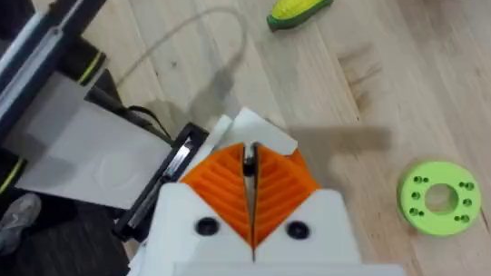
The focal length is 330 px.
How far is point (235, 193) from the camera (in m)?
0.159
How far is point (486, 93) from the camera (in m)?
0.403
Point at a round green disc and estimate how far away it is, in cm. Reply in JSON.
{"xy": [446, 221], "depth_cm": 39.1}
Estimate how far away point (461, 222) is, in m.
0.390
